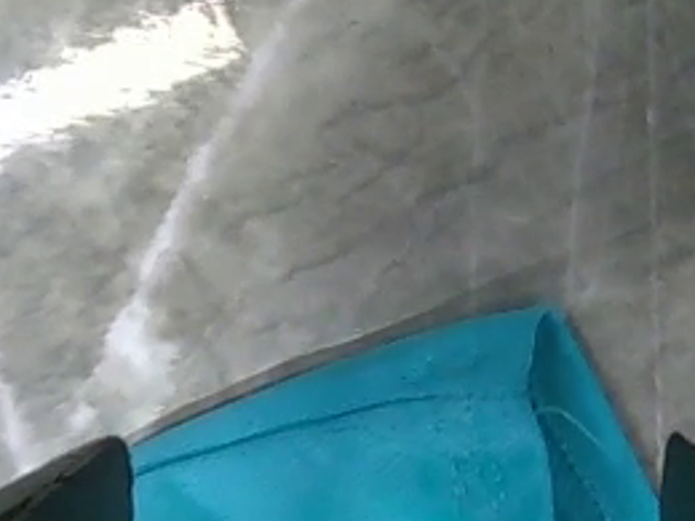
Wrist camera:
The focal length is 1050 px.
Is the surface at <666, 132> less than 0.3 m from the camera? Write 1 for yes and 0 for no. 1
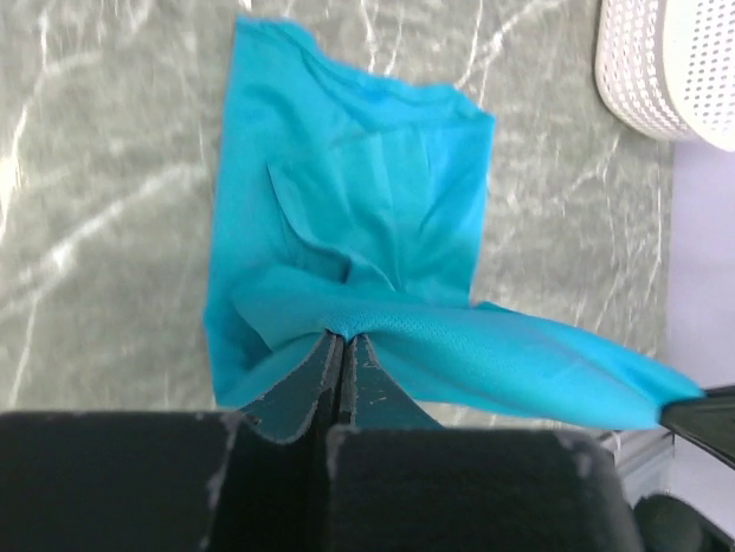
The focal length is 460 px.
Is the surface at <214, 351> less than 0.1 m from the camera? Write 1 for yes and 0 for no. 0
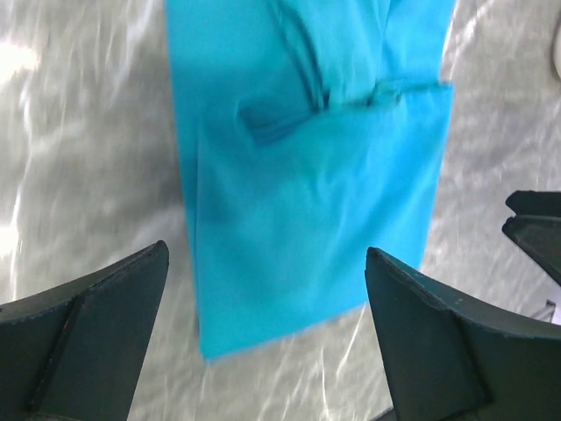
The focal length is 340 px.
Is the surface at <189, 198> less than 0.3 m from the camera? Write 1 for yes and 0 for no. 1
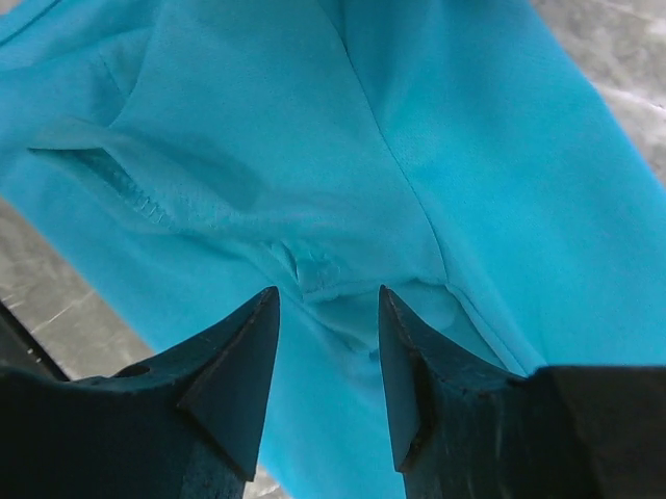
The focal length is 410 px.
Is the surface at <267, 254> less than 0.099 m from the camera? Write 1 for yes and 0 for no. 0
